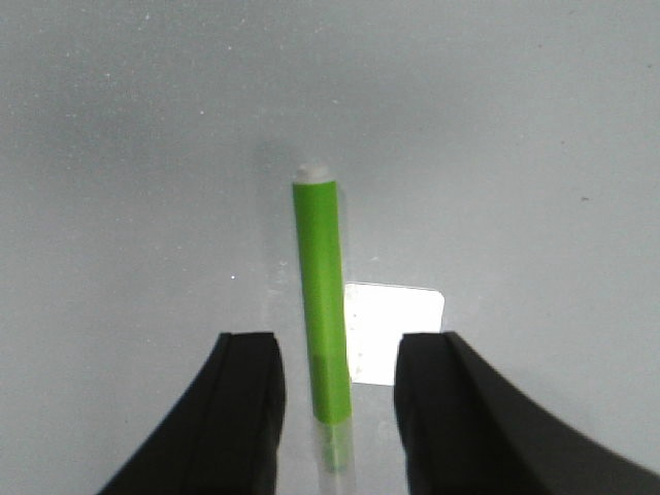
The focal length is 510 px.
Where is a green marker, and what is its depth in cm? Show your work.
Location: (315, 190)
Opposite edges: (306, 326), (343, 323)
Size in pixels = sqrt((343 - 306)^2 + (326 - 323)^2) = 37 px
Actual size: about 1.4 cm
Distance = focal length * actual size / size in pixels = 510 * 1.4 / 37 = 19.3 cm
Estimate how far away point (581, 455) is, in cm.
7.0
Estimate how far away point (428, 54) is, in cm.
18.3
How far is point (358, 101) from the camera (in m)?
0.18
